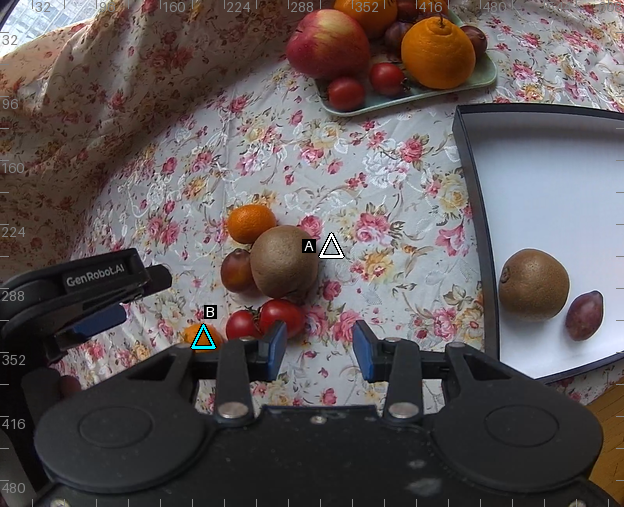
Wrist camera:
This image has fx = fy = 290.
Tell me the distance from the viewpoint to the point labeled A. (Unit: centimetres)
23.8 cm, roughly.
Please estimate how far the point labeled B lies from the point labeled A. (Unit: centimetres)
approx 13.6 cm
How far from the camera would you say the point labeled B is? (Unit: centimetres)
Roughly 23.2 cm.
